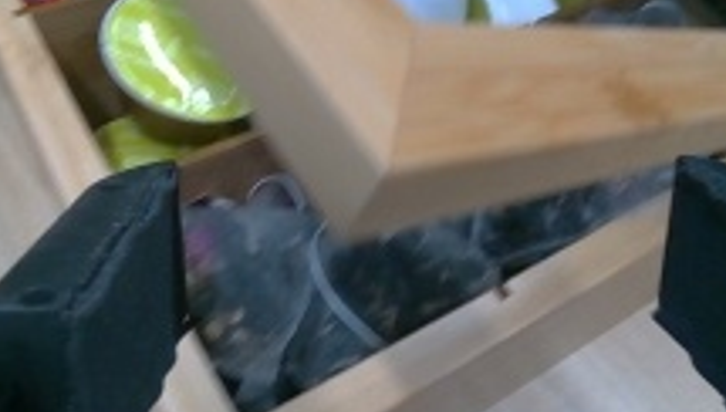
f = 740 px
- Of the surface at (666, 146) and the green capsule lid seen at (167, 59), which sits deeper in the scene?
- the green capsule lid seen at (167, 59)
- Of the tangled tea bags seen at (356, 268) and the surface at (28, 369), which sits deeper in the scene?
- the tangled tea bags seen at (356, 268)
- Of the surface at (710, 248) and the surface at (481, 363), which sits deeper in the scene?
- the surface at (481, 363)
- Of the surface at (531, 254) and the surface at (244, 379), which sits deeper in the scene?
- the surface at (531, 254)
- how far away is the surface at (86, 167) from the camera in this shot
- 180 mm
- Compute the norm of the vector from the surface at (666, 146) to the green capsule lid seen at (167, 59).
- 134 mm
